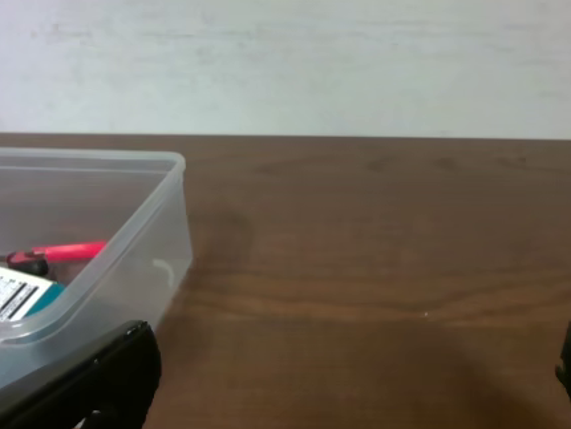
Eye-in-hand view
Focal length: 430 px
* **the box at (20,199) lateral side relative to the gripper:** Left.
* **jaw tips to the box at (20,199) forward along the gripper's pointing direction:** 27cm.
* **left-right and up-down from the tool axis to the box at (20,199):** 29cm to the left and 9cm down.
